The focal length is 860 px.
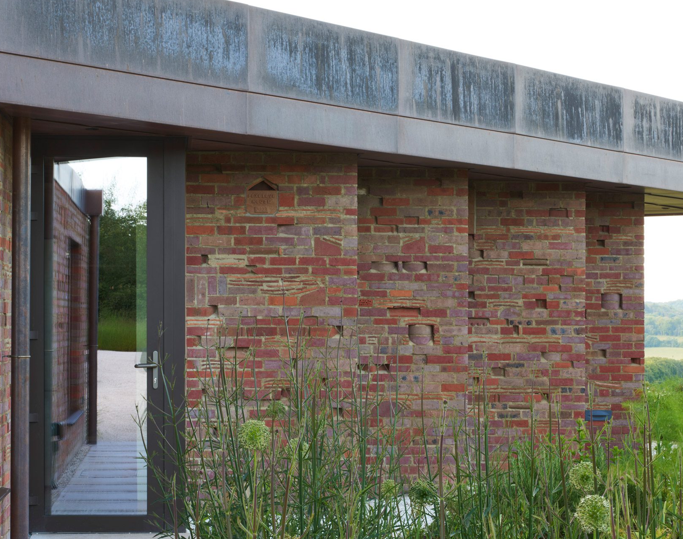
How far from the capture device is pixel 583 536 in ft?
11.1

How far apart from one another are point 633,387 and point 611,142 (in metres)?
2.30

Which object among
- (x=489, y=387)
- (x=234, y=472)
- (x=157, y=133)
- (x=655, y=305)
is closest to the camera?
(x=234, y=472)

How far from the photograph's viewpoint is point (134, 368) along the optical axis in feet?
17.4

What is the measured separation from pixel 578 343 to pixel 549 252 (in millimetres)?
784

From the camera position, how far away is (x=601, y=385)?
25.5ft

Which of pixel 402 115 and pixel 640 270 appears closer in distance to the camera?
pixel 402 115

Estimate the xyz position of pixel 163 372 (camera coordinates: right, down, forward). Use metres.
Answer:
(-0.97, 0.56, 4.76)

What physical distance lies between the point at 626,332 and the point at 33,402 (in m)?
5.12

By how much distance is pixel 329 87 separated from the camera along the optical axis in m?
5.51

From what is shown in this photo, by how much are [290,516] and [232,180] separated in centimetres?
322

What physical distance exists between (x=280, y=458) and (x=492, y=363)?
15.9 feet

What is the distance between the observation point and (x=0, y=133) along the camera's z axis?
4797 millimetres

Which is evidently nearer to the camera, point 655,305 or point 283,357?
point 283,357

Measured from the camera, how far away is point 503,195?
6958 mm

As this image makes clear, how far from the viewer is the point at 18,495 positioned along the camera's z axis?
487cm

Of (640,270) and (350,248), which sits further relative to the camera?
(640,270)

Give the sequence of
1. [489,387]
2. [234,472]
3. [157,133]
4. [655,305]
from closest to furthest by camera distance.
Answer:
[234,472] → [157,133] → [489,387] → [655,305]

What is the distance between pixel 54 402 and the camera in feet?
17.1

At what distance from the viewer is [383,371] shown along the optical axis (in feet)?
20.7

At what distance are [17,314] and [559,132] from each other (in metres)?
4.06

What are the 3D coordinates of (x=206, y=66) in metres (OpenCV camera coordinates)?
(-0.79, -1.20, 5.08)

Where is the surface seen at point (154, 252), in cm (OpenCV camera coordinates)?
(-113, -10, 529)
